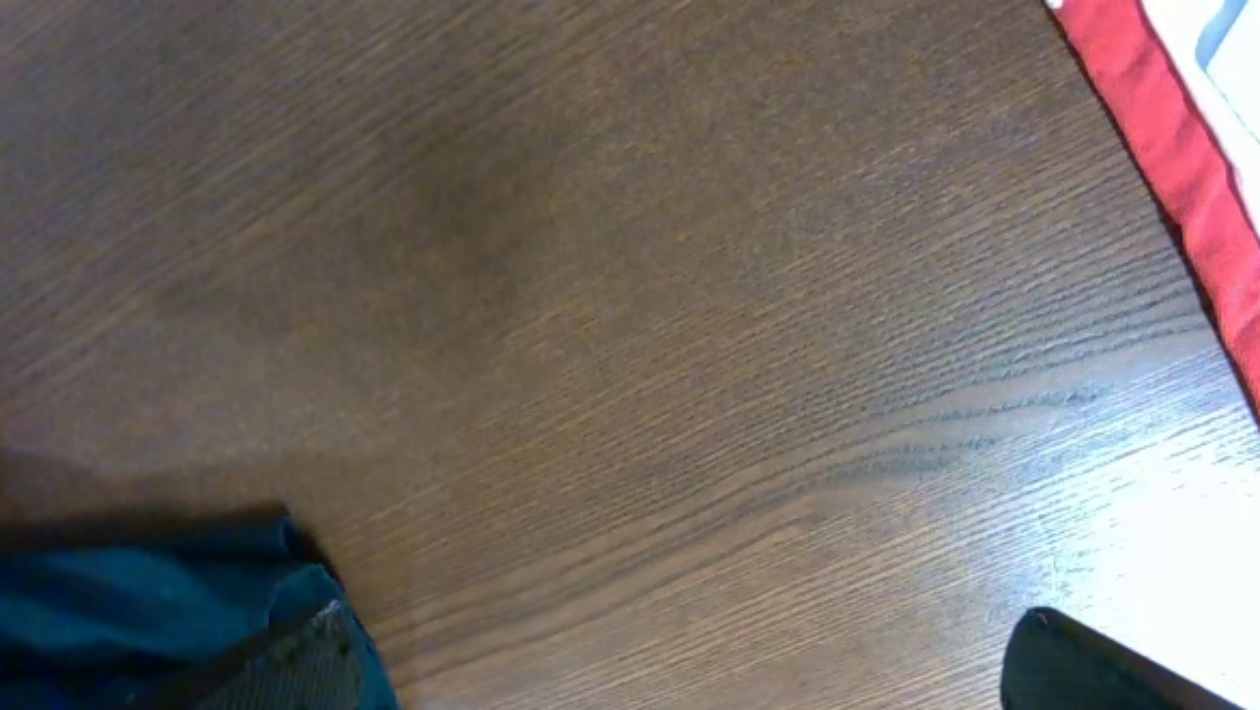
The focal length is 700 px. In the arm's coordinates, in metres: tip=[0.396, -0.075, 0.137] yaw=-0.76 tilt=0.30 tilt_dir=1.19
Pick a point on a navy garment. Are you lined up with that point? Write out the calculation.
Navy garment: pixel (115, 614)
Going straight down, the gripper lands at: (731, 423)
Offset right in the image ≈ -0.243 m
Offset up in the image ≈ -0.083 m
Image right, in the arm's axes = (cos(yaw), sin(yaw)) = (cos(-0.76), sin(-0.76)) = (0.725, -0.689)
Image up, in the arm's axes = (-sin(yaw), cos(yaw)) = (0.689, 0.725)
Move = offset right × image right + offset up × image up = -0.243 × (0.725, -0.689) + (-0.083) × (0.689, 0.725) = (-0.233, 0.107) m
Goal = tip + move = (0.396, -0.075) + (-0.233, 0.107) = (0.163, 0.032) m
Distance to move = √((-0.233)² + 0.107²) = 0.256 m
Lined up (within 0.02 m)? 0.256 ≥ 0.02, so no
